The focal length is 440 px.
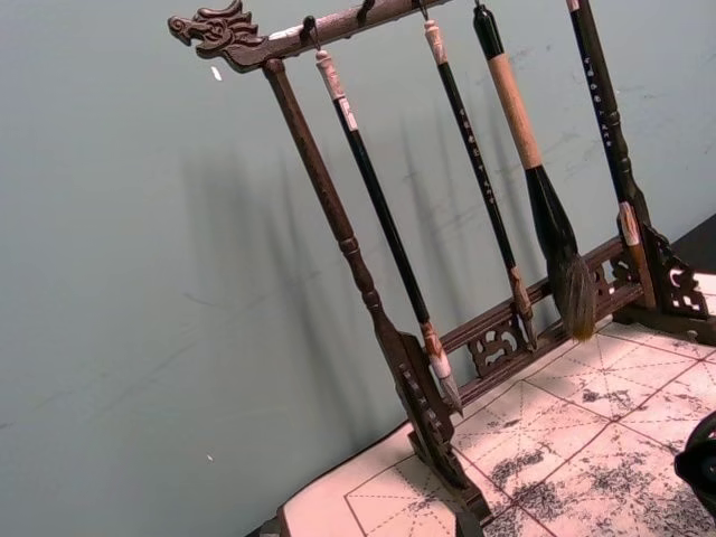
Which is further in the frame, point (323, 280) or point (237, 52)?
point (323, 280)

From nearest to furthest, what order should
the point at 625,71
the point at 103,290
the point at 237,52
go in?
the point at 237,52 < the point at 103,290 < the point at 625,71

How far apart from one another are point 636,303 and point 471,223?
5.26 inches

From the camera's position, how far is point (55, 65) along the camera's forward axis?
0.934 feet

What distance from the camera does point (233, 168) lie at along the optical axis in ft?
1.029

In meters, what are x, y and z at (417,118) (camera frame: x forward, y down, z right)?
(0.341, -0.119, 0.047)

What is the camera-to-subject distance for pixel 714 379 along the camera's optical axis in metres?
0.237

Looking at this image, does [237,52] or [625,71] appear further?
[625,71]

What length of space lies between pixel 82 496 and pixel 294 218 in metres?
0.249

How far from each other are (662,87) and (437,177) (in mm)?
257

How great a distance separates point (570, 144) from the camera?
0.397 meters

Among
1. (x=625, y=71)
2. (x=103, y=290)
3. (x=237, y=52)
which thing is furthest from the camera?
(x=625, y=71)

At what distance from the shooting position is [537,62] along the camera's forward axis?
37.0 centimetres

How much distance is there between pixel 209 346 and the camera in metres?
0.323

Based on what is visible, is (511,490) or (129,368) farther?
(129,368)

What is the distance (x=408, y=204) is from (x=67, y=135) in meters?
0.243

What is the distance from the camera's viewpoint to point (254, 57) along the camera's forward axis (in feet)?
0.730

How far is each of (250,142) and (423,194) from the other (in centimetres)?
14.0

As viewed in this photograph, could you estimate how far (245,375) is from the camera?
33.2 cm

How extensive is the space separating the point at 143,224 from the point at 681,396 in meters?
0.344

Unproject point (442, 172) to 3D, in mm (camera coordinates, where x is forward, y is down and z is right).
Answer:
(356, -79, 69)

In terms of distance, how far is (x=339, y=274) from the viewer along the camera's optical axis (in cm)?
34.0

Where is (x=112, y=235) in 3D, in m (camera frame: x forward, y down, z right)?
(0.298, -0.024, -0.167)
